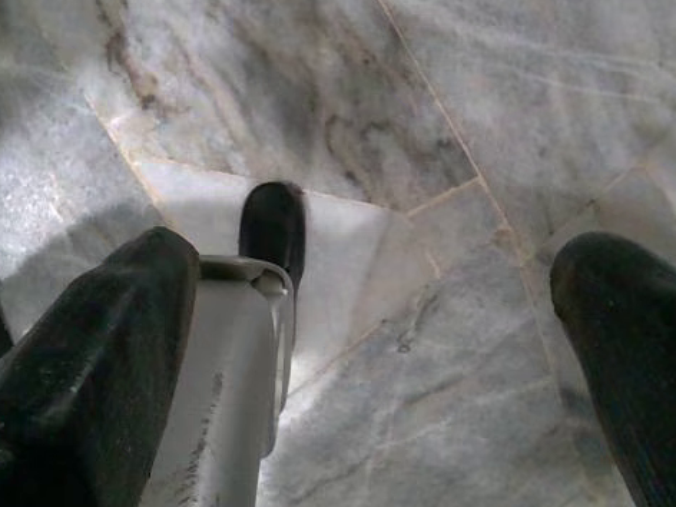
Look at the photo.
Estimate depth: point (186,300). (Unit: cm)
9.0 centimeters

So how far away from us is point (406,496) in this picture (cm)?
69.7 centimeters

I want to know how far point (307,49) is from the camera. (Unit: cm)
60.5 centimeters

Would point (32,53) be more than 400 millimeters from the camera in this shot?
yes

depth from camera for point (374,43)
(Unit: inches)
23.9 inches

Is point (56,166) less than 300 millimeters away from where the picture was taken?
no

